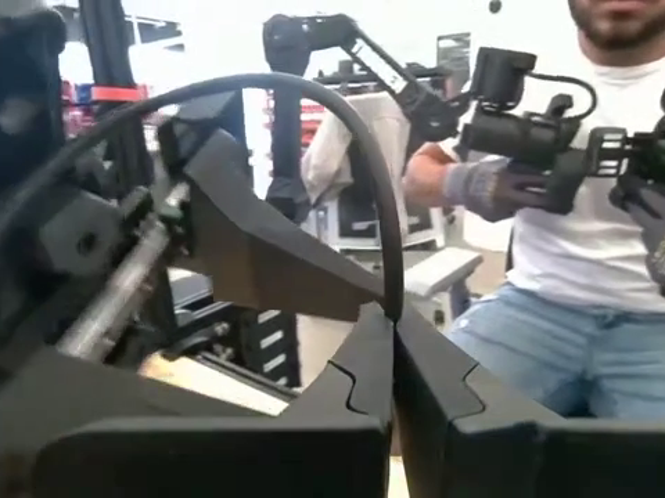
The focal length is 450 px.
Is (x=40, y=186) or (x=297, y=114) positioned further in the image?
(x=297, y=114)

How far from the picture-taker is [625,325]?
2.302ft

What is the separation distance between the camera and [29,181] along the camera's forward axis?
12.1 cm

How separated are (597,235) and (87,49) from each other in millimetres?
713

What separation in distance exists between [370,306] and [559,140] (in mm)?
477

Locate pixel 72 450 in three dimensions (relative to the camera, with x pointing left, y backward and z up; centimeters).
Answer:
(2.0, -3.5, -1.6)

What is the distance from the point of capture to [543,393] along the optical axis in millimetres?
702

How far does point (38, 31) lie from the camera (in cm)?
10.9

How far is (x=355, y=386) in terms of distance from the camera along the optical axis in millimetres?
66

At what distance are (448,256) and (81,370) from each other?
984 millimetres

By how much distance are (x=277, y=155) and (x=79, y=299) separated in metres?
0.661

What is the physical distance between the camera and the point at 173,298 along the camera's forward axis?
0.630 meters

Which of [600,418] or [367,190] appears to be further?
[367,190]

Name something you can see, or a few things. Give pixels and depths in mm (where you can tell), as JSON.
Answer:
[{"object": "black cable", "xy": [381, 181]}, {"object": "white shirt", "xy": [596, 208], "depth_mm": 652}]

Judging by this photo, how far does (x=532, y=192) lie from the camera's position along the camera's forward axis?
52.7 cm

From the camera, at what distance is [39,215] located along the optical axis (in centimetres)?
12.2

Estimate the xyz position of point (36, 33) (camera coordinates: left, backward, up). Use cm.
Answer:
(7.0, -10.9, 5.1)
